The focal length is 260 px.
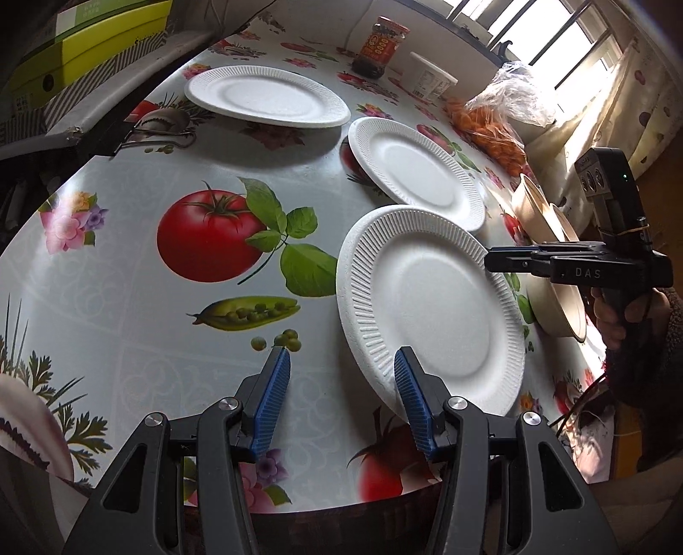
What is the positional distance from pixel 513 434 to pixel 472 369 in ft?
0.363

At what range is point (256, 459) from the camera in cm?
6.3

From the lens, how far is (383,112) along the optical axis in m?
0.309

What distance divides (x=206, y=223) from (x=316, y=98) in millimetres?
215

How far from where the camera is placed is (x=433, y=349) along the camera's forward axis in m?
0.160

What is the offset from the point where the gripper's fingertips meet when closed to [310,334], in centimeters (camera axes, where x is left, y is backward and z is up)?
(1.6, -0.9, 0.9)

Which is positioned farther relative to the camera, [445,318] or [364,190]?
[364,190]

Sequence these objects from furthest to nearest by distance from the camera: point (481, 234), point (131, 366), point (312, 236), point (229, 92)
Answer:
point (481, 234), point (229, 92), point (312, 236), point (131, 366)

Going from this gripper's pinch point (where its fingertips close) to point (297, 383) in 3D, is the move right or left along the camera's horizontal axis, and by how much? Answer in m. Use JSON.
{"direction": "left", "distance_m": 0.021}

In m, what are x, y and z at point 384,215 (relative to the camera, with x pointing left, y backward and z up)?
(-0.030, -0.171, 0.048)

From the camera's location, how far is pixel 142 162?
0.450ft

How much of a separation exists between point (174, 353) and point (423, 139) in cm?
34.9

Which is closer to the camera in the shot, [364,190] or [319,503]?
[319,503]

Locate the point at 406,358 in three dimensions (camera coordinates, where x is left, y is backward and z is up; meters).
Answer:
(-0.028, -0.107, -0.031)

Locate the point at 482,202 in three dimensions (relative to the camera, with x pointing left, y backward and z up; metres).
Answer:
(-0.171, -0.270, 0.101)

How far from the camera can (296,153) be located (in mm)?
197

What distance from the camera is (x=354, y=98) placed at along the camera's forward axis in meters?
0.297

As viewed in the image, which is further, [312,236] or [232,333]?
[312,236]

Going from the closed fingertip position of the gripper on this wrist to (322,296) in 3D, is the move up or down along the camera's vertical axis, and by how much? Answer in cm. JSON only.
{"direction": "up", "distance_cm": 2.9}

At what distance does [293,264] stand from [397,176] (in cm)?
15.2

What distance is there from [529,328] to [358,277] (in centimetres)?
22.3

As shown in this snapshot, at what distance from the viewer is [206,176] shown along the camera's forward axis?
0.155 m

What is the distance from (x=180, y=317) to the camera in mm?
114

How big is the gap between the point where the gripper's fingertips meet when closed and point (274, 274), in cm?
5.8

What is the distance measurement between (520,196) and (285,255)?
1.133 feet

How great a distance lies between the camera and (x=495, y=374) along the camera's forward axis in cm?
16.4

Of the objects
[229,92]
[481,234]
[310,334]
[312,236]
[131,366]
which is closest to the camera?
[131,366]
